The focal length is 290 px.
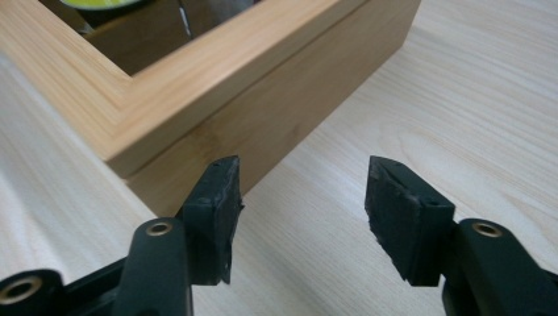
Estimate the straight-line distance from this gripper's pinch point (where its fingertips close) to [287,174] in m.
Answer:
0.064

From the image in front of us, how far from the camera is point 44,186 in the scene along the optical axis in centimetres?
17.2

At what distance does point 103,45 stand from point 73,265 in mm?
113

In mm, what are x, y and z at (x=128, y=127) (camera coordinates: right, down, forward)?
(-44, -9, 84)

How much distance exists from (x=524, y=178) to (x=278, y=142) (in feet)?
0.498

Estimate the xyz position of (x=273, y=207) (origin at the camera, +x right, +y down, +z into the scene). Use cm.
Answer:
(-0.3, 2.8, 16.4)

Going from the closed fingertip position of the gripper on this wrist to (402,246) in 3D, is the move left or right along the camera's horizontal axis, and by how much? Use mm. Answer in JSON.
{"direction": "right", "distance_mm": 25}

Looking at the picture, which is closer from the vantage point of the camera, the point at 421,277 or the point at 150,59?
the point at 421,277

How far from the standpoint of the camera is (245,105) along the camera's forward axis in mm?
115

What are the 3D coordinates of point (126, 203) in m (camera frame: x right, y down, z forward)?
(-0.088, 0.027, 0.166)

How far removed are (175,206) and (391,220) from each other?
2.80 inches

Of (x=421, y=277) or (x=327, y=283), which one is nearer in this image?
(x=421, y=277)

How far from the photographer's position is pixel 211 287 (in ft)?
0.463

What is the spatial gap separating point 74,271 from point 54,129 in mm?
105

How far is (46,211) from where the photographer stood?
163 mm

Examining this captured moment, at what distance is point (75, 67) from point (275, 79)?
73 millimetres

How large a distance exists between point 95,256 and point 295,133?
0.419 ft

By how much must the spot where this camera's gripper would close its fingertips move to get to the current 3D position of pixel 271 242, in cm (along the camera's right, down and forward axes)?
(-1.2, 3.9, 4.1)

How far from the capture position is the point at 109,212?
16.3 centimetres

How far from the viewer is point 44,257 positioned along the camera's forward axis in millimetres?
149

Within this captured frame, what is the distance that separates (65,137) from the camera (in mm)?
191

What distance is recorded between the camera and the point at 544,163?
0.178 meters

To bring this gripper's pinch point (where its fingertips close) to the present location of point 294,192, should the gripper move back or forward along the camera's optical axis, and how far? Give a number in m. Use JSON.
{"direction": "forward", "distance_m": 0.057}

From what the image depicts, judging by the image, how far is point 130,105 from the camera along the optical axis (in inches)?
3.49

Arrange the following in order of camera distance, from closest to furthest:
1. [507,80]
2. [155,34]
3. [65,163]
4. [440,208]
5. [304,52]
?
[440,208] < [304,52] < [155,34] < [65,163] < [507,80]

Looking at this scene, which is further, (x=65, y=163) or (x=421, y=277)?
(x=65, y=163)

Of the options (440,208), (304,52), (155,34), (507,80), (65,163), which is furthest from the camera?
(507,80)
